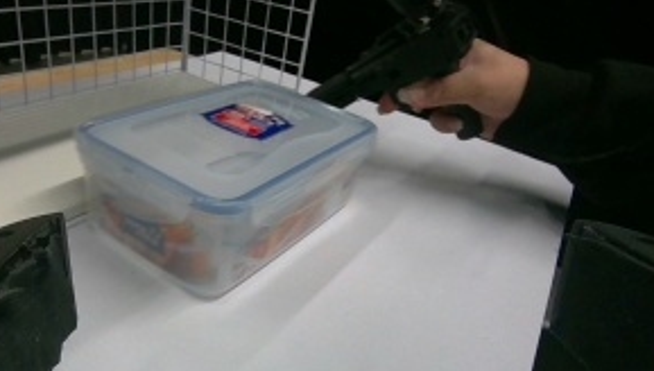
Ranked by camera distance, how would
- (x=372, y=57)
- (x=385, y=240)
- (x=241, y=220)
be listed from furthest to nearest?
(x=372, y=57)
(x=385, y=240)
(x=241, y=220)

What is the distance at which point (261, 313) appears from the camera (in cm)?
26.9

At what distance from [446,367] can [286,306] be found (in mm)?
93

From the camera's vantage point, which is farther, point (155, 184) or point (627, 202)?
point (627, 202)

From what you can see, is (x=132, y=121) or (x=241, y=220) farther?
(x=132, y=121)

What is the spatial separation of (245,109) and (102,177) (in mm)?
119

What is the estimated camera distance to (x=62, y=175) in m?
0.33

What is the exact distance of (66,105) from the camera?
42.6 centimetres

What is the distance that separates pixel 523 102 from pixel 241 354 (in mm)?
310

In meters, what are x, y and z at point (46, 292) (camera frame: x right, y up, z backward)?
(-0.046, -0.017, -0.074)

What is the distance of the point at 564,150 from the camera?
0.43 meters

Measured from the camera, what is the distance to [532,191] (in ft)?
1.68

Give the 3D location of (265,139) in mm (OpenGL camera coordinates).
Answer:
(-40, 29, -314)

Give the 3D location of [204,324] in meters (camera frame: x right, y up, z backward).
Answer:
(-0.065, -0.074, -0.251)

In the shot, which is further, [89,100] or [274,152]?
[89,100]

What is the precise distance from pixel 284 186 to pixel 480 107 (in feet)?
0.74

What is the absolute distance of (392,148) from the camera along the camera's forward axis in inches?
21.15

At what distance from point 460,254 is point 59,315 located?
329mm

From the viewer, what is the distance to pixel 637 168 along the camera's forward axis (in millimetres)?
409

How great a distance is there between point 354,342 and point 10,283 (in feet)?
0.73

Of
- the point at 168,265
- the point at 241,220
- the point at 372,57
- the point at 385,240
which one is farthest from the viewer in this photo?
the point at 372,57

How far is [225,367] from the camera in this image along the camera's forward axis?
0.23 metres

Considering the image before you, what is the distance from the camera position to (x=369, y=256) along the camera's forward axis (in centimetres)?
34.5
